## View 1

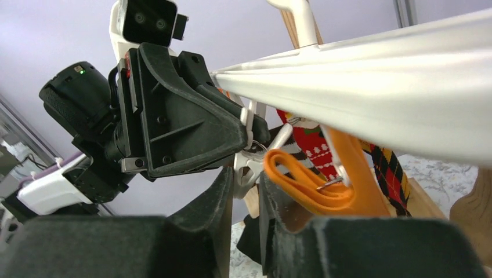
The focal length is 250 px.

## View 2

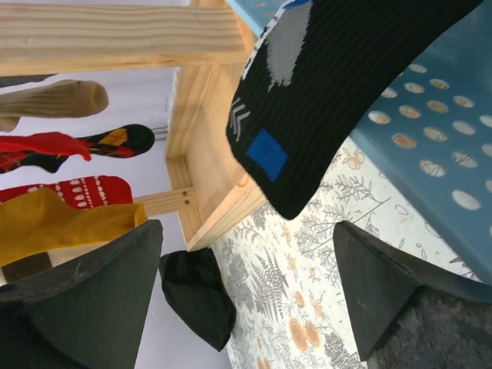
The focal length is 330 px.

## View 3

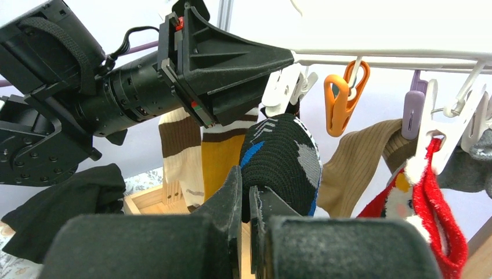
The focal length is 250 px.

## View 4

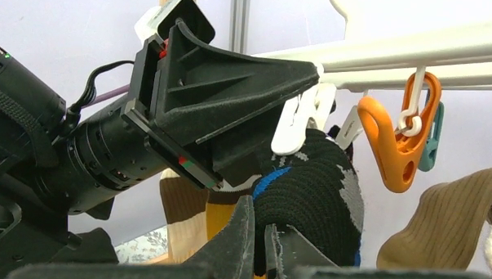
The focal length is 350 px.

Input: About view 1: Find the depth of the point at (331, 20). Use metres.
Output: Around 0.572m
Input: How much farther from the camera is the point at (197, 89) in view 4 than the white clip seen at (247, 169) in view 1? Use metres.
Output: 0.045m
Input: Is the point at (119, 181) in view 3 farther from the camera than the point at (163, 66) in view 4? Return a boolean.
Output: True
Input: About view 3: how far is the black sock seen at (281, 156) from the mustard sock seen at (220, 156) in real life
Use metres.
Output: Around 0.175m
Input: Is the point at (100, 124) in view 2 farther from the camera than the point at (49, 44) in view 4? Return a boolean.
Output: True
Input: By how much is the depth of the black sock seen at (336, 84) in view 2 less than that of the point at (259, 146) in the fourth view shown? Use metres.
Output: 0.075m
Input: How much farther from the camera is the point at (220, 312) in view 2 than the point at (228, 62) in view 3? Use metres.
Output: 0.453m
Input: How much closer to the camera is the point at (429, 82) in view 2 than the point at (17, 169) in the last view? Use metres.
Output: 0.084m
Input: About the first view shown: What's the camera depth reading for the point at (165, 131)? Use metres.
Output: Around 0.184m
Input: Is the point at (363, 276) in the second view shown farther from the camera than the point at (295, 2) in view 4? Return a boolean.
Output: False
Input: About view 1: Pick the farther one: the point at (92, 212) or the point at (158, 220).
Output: The point at (92, 212)
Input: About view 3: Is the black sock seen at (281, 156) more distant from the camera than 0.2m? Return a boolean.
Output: False
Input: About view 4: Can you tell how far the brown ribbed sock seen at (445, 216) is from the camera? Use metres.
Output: Around 0.236m
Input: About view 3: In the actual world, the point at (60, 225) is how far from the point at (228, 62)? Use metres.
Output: Around 0.515m
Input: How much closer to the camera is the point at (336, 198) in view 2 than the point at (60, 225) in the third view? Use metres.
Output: 0.217m
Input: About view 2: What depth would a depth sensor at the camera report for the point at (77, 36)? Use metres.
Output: Around 0.234m
